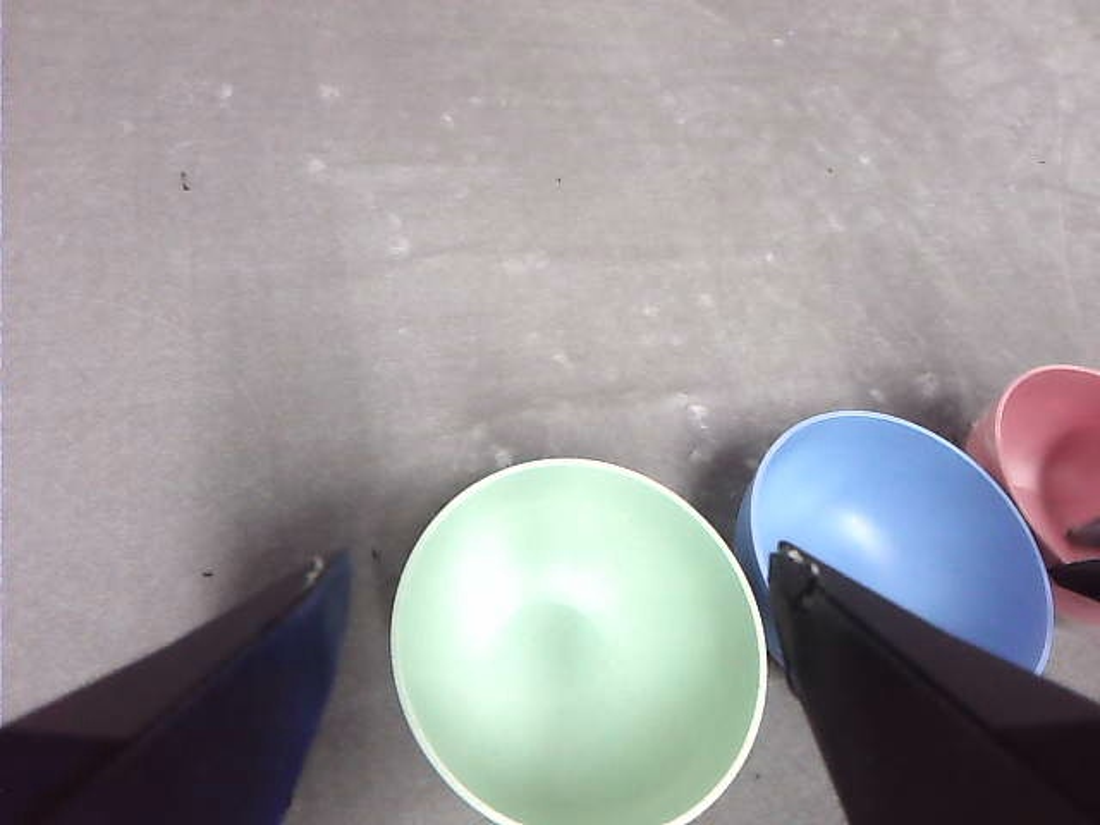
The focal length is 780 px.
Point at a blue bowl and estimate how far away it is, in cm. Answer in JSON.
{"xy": [896, 530], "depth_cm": 42.2}
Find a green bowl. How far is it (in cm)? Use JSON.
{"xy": [580, 645], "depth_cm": 37.2}
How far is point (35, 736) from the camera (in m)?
0.07
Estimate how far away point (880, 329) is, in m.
0.54
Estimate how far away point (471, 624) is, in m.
0.36
